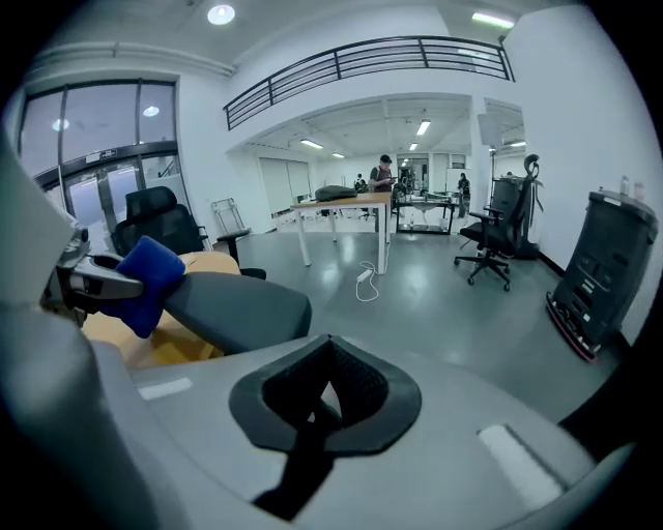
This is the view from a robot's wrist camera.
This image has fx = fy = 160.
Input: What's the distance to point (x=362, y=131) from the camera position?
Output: Roughly 141.6 inches.
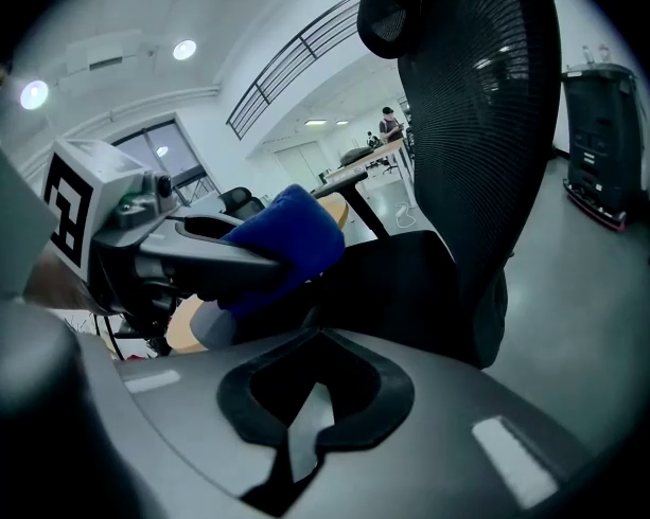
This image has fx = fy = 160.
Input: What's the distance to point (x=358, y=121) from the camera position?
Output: Roughly 209.9 inches.
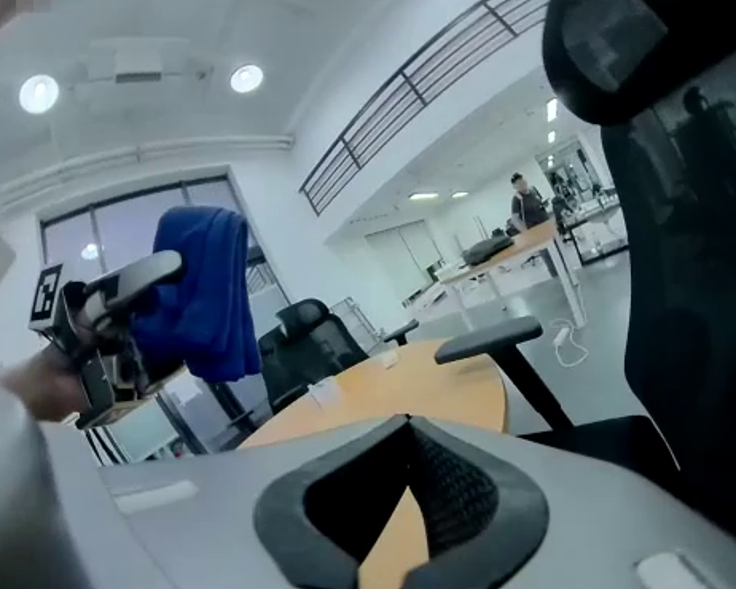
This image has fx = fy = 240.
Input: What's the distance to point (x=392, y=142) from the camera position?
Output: Roughly 129.2 inches.
